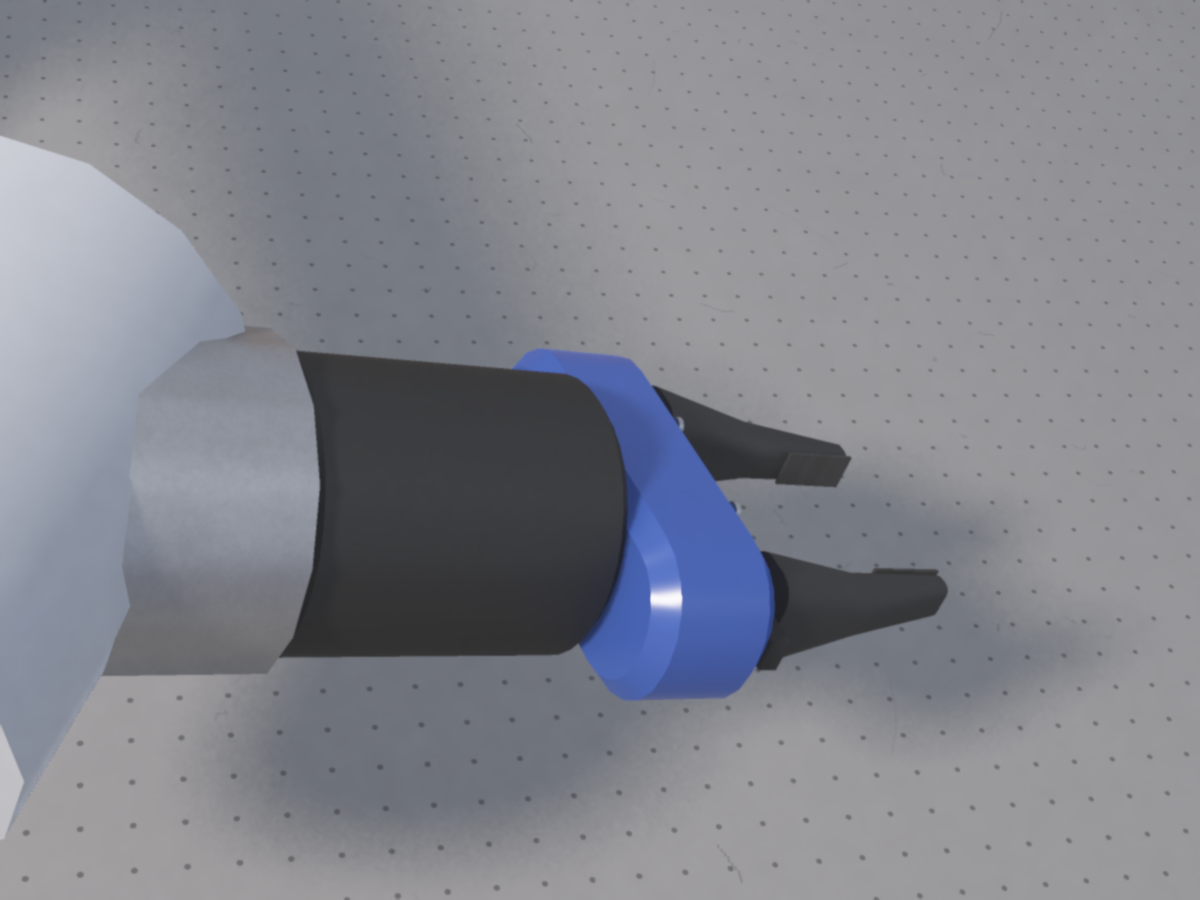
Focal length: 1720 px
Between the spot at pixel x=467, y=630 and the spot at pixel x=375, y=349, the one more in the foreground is the spot at pixel x=467, y=630.
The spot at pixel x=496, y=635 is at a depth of 38.8 cm.
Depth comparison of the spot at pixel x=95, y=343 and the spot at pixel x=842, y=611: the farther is the spot at pixel x=842, y=611.
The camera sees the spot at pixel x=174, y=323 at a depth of 34.7 cm.
